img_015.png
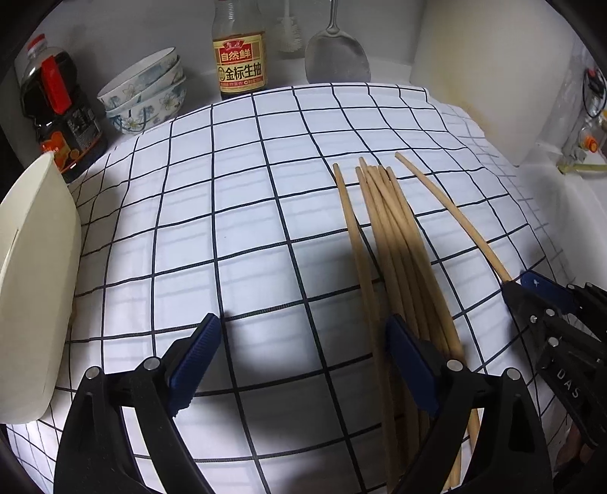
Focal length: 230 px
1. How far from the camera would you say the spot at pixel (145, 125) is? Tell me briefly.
The spot at pixel (145, 125) sits 20.0 cm from the camera.
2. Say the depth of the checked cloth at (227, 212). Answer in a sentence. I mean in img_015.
Relative to the camera, the checked cloth at (227, 212) sits at a depth of 15.8 cm.
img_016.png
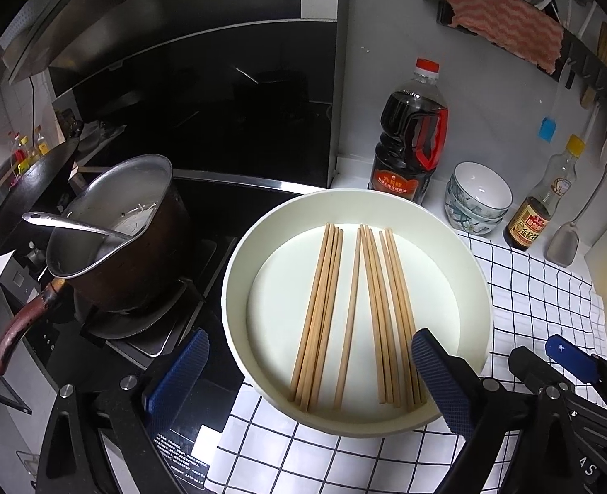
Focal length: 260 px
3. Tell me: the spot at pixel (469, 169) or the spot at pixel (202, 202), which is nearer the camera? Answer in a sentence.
Comparing how far the spot at pixel (469, 169) and the spot at pixel (202, 202) are from the camera, the nearer is the spot at pixel (469, 169).
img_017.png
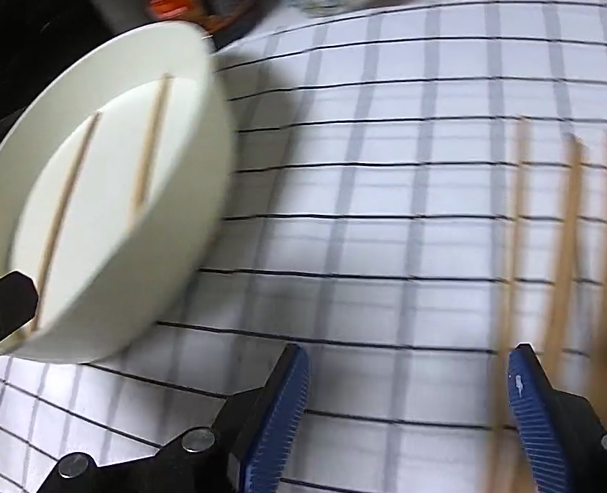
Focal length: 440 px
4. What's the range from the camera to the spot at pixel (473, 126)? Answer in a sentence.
Seen from the camera, the spot at pixel (473, 126) lies at a depth of 26.9 cm.
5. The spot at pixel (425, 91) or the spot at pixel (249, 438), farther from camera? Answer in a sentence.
Measured from the camera, the farther of the spot at pixel (425, 91) and the spot at pixel (249, 438) is the spot at pixel (425, 91).
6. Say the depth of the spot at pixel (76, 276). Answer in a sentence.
The image puts the spot at pixel (76, 276) at a depth of 31.0 cm.
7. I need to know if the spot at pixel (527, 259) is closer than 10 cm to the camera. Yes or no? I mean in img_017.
no
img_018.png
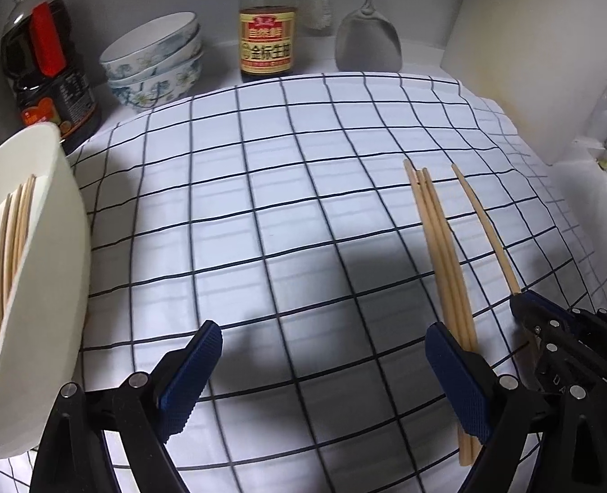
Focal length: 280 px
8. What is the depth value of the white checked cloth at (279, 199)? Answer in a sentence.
The depth of the white checked cloth at (279, 199) is 20.0 cm.
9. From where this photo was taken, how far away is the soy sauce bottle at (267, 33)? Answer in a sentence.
The range from the camera to the soy sauce bottle at (267, 33) is 22.6 cm.
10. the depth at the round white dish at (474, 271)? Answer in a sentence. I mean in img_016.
From where the picture was taken, the round white dish at (474, 271) is about 25.5 cm away.
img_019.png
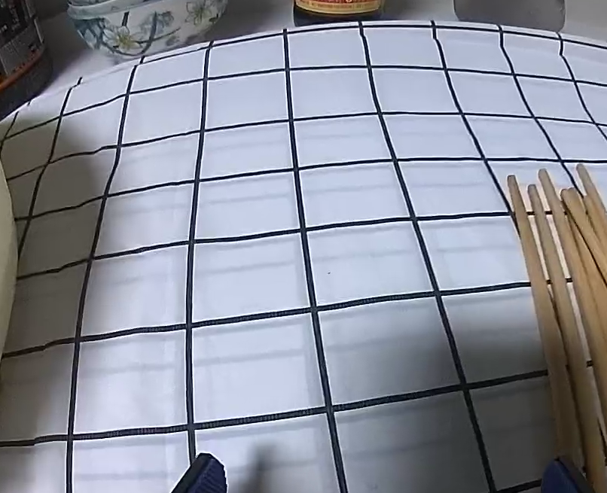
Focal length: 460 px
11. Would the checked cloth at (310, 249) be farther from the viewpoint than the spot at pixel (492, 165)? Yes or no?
no
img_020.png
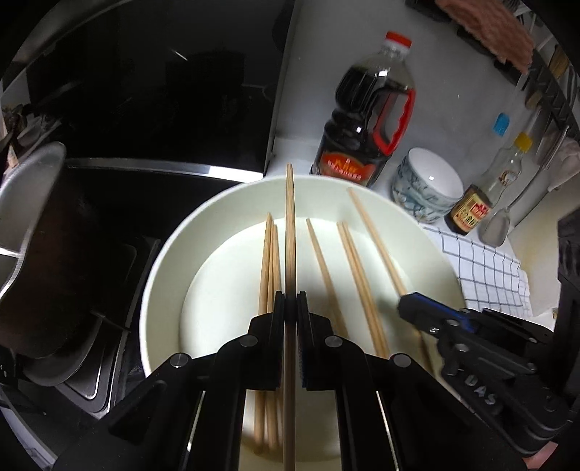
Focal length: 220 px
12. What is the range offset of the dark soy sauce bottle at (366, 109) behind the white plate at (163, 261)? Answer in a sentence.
Compared with the white plate at (163, 261), the dark soy sauce bottle at (366, 109) is farther from the lens by 6.5 cm.
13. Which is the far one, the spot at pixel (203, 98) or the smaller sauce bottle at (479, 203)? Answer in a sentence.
Between the spot at pixel (203, 98) and the smaller sauce bottle at (479, 203), the more distant from the lens is the smaller sauce bottle at (479, 203).
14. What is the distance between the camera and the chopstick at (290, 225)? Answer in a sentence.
Relative to the camera, the chopstick at (290, 225) sits at a depth of 15.7 cm.
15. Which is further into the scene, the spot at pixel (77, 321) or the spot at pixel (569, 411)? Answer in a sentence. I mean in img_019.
Between the spot at pixel (77, 321) and the spot at pixel (569, 411), the one lying at greater depth is the spot at pixel (77, 321).
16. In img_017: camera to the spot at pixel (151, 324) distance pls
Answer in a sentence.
Along the camera's viewing axis, the spot at pixel (151, 324) is 28.9 cm out.
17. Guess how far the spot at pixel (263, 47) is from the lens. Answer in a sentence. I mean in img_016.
Relative to the camera, the spot at pixel (263, 47) sits at a depth of 27.5 cm.
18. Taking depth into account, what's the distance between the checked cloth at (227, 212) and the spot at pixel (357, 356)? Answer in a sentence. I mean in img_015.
The estimated distance from the spot at pixel (357, 356) to the checked cloth at (227, 212) is 12.6 cm.
